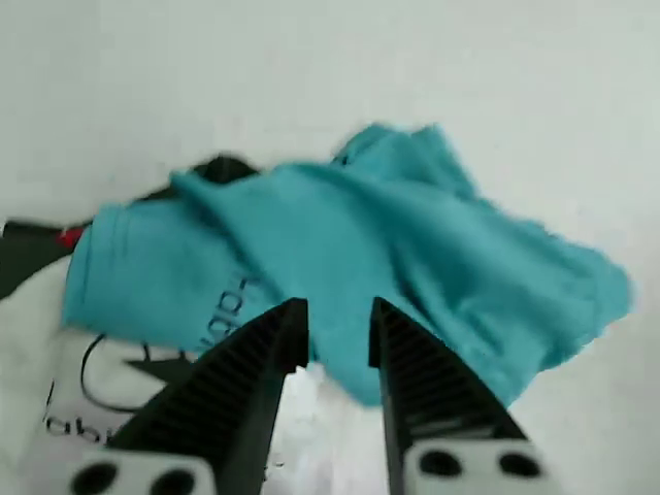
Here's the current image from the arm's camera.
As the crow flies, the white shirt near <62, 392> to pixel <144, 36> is 12.1 inches.
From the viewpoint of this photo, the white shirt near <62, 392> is 10.2 inches away.
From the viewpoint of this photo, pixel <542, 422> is 11.5 inches away.
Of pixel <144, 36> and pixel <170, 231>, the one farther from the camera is pixel <144, 36>.
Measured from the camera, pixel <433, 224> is 11.3 inches away.
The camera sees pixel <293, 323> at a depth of 4.8 inches.
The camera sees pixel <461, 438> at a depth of 3.2 inches.
